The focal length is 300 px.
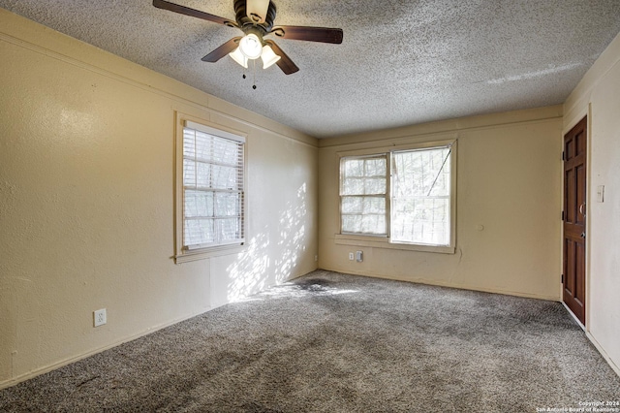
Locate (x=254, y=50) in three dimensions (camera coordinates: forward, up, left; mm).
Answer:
(1891, 989, 354)

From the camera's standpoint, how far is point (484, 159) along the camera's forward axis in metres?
4.12

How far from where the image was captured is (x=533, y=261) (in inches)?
151

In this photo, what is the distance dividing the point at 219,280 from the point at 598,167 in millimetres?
3876

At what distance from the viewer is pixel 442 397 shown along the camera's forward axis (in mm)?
1856

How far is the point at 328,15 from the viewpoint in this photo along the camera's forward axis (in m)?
2.02

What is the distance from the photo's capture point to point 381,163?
4.96 m

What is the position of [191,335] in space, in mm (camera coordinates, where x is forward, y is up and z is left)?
(2744, -1194, 1096)

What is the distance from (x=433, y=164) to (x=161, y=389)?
426 centimetres

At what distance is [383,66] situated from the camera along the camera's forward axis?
270 cm

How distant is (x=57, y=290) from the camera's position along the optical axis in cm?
222

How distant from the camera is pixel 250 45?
1.87m

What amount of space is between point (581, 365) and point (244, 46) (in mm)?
3300

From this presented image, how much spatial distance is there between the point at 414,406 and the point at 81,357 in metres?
2.47

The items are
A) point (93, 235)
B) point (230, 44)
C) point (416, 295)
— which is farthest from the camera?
point (416, 295)

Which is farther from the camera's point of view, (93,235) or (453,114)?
(453,114)

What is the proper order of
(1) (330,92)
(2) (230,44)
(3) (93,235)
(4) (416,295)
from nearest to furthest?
(2) (230,44) < (3) (93,235) < (1) (330,92) < (4) (416,295)

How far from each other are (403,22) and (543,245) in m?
3.38

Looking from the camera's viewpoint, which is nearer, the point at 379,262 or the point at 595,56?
the point at 595,56

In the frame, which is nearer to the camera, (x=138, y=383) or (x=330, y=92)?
(x=138, y=383)

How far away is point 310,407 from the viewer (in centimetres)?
176

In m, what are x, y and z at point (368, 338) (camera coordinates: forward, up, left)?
(2.67, -1.19, -0.53)

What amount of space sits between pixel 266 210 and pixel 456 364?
9.63 feet
